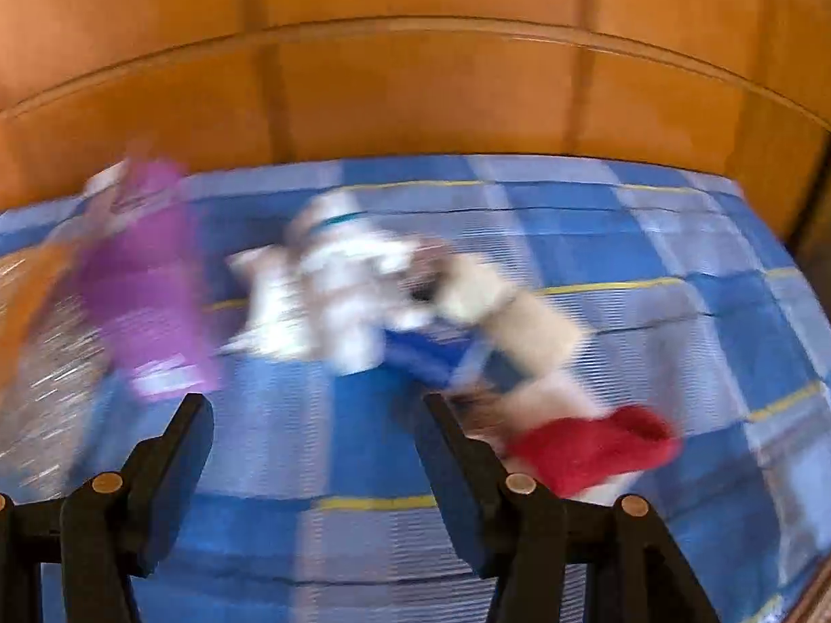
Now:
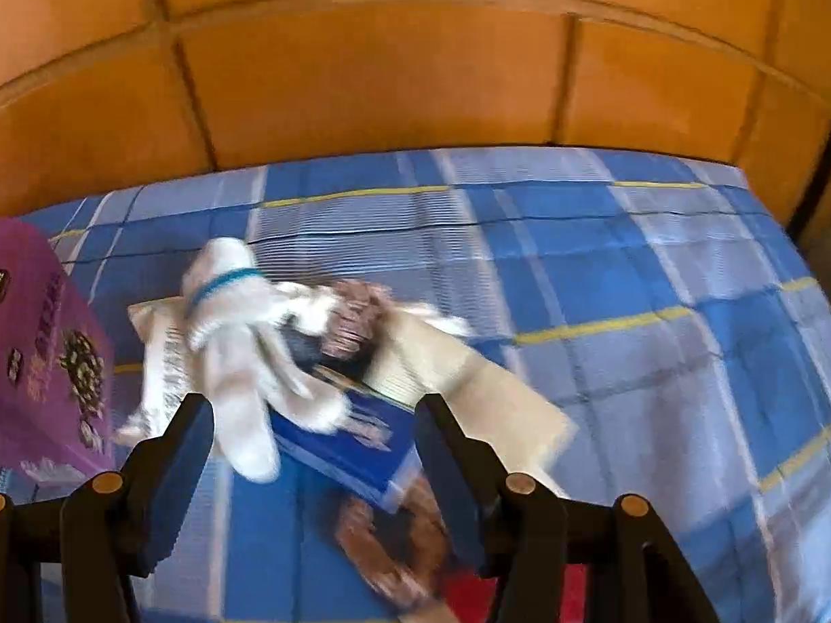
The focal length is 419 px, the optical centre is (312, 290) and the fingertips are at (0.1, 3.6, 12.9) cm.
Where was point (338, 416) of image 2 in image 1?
[418, 323]
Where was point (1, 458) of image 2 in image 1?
[127, 358]
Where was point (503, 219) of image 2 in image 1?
[531, 207]
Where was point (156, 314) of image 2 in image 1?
[265, 254]
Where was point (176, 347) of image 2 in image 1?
[290, 274]
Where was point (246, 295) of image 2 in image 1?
[351, 233]
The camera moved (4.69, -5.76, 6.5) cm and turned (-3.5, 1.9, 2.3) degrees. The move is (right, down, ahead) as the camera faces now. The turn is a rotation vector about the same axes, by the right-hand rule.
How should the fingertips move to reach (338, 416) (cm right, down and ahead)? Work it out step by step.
Match in image 1: (418, 323)
Lens distortion: small
Corrected for the turn = (418, 323) rotated by (3.5, -1.9, -2.3) degrees = (404, 293)
Disparity in y = 293 - 416 = -123 px
Pixels from centre = 293 - 290 = 3 px
Depth = (focal length * move down - pixels from centre * move ahead) / disparity = (419 * (-5.76) - 3 * 6.5) / (-123) = (-2413.44 - 19.5) / (-123) = -2432.94 / (-123) = 19.8 cm
Right of the camera: about 1.3 cm
Down from the camera: about 6.2 cm
Offset = (right, down, depth) - fingertips = (1.3, 6.2, 19.8) - (0.1, 3.6, 12.9) = (1.2, 2.6, 6.9) cm
Between the fingers? no
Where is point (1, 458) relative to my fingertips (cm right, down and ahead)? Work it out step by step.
Match in image 1: (127, 358)
Lens distortion: too large to triangulate
Depth by eye: about 16.5 cm
Right of the camera: about -16.7 cm
Down from the camera: about 9.1 cm
Offset = (right, down, depth) - fingertips = (-16.7, 9.1, 16.5) - (0.1, 3.6, 12.9) = (-16.8, 5.5, 3.6) cm
Between the fingers? no
